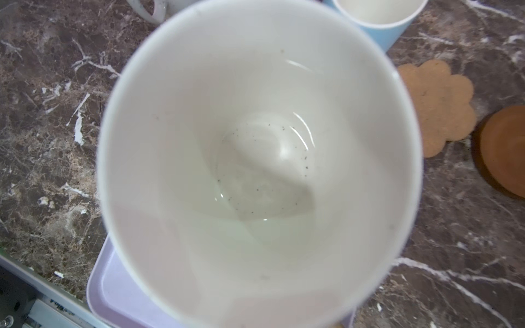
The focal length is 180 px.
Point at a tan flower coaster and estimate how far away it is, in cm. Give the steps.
Position in the image: (442, 92)
Opposite edges: (430, 60), (454, 140)
Apparent size = sqrt((454 - 430)^2 + (140 - 60)^2) = 84 px
True size ≈ 10.5 cm
Depth = focal length * true size / apparent size = 180 * 10.5 / 84 = 22.5 cm
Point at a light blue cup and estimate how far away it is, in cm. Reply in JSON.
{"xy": [381, 28], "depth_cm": 14.8}
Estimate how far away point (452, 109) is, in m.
0.236
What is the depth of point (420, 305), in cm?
21.4
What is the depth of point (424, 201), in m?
0.229
